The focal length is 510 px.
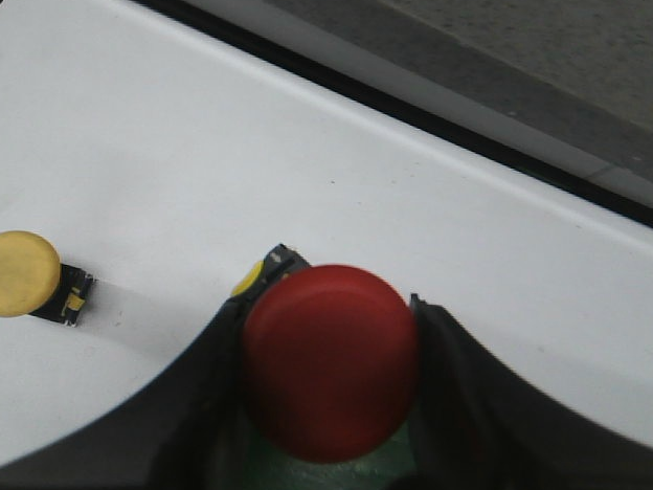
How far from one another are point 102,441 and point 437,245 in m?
0.301

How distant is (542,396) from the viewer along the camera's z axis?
83mm

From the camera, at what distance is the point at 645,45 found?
0.297 metres

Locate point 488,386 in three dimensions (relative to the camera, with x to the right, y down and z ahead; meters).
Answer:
(0.026, 0.023, 0.084)

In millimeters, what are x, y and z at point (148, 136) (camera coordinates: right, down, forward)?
(-114, -69, 326)

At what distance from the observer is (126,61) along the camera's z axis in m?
0.335

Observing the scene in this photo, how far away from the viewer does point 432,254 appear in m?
0.347

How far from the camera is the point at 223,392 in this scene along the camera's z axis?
91mm

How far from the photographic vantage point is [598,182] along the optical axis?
371 mm

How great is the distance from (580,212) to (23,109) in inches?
15.01

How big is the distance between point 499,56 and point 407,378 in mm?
225

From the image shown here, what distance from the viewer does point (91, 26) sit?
33.5cm

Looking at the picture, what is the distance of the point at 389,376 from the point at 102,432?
5.6 centimetres

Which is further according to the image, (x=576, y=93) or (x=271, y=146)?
(x=271, y=146)

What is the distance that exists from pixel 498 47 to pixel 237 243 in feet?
0.621

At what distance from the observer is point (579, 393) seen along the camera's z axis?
344mm

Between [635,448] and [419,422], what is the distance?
0.048 meters

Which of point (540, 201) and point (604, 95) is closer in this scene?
point (604, 95)

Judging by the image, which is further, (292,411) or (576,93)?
(576,93)

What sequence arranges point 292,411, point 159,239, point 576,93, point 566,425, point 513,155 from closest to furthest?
1. point 566,425
2. point 292,411
3. point 576,93
4. point 159,239
5. point 513,155

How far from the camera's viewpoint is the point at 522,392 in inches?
3.28

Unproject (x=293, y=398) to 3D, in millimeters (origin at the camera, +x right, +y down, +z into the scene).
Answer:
(-7, 30, 104)

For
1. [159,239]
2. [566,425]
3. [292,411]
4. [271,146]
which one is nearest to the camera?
[566,425]
